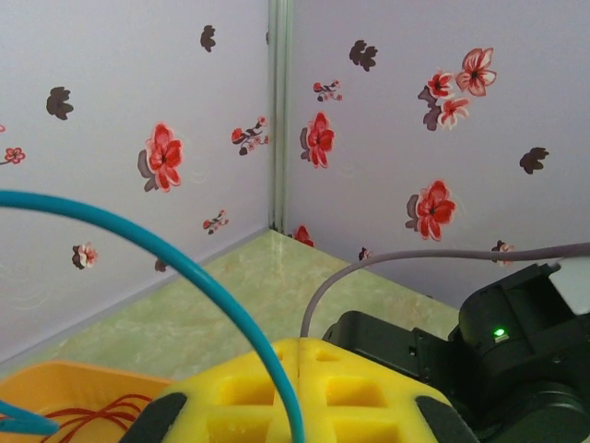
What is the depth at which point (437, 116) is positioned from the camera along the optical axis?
24.17 inches

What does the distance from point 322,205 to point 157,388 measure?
1.730ft

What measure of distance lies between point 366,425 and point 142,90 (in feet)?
2.00

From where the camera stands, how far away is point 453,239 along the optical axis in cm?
66.5

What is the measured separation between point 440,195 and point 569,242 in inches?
8.09

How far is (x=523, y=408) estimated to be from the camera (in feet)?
0.57

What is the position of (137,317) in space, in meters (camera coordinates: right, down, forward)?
(-0.254, 0.156, 0.582)

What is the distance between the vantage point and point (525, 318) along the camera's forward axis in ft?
0.64

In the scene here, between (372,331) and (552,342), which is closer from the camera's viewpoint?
(552,342)

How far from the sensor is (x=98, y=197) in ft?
1.83

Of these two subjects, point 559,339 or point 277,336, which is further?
point 277,336

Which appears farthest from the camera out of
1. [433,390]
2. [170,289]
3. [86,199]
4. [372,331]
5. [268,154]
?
[268,154]

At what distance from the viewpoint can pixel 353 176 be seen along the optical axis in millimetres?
755

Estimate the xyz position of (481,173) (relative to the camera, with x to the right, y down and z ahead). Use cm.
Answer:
(31.1, -8.0, 59.9)

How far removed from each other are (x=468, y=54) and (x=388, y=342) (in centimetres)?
51.6

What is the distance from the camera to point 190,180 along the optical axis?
0.69 m

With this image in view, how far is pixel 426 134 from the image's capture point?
0.64 metres
